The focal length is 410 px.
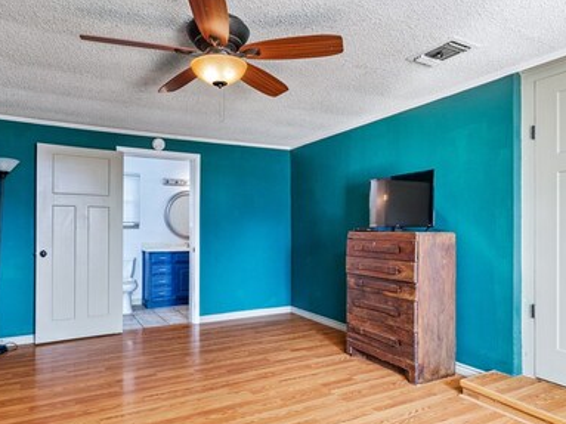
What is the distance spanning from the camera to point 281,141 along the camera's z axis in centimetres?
532

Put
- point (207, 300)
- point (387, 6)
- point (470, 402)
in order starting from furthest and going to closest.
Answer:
point (207, 300), point (470, 402), point (387, 6)

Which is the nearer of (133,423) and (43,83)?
(133,423)

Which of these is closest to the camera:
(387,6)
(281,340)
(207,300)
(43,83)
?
(387,6)

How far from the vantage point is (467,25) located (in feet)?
7.66

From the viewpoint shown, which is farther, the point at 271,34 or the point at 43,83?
the point at 43,83

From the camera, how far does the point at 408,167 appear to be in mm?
3835

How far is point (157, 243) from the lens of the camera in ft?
20.7

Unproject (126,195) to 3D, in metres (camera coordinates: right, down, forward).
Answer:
(-2.42, -0.24, 6.35)

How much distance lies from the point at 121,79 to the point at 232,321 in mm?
3159

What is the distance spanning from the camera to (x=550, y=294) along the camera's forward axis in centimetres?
281

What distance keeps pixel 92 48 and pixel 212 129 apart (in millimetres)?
2129

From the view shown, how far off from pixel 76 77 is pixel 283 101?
1.66 metres

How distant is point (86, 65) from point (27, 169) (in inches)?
76.9

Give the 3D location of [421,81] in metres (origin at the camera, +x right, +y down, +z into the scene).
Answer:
(1.10, -1.02, 3.24)

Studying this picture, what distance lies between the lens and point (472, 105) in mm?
3263

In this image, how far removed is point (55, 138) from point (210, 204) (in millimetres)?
1838

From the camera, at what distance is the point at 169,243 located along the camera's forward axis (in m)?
6.30

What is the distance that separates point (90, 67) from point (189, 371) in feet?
8.03

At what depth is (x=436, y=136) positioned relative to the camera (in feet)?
11.7

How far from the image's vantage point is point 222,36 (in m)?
1.93

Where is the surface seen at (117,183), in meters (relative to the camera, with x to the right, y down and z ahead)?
(-1.85, -0.31, 4.59)

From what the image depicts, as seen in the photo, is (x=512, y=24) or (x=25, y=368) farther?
(x=25, y=368)
